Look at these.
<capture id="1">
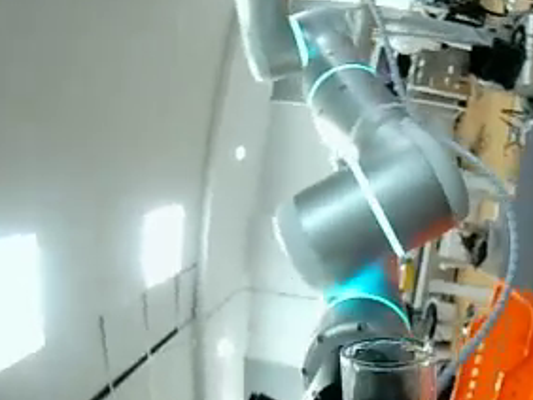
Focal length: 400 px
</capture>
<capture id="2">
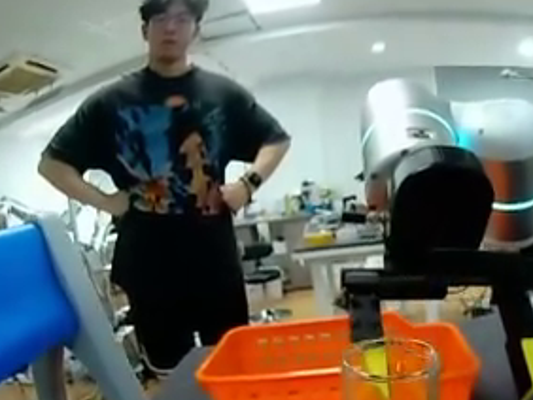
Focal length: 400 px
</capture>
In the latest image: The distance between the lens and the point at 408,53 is 4.4 m.
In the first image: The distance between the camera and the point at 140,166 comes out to 2.9 m.
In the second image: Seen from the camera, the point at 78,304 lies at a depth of 0.2 m.
